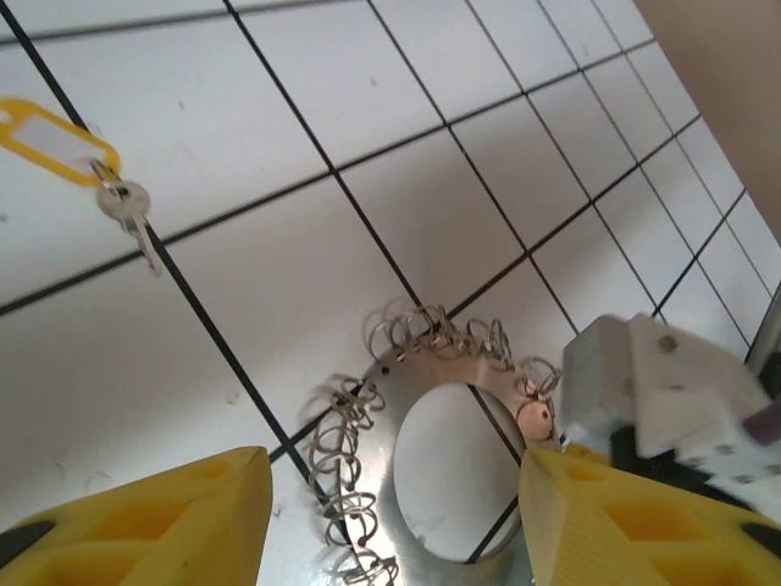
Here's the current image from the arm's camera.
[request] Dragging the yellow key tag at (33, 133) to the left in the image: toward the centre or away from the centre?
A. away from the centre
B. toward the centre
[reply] A
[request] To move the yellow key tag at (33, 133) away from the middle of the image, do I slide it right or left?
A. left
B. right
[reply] A
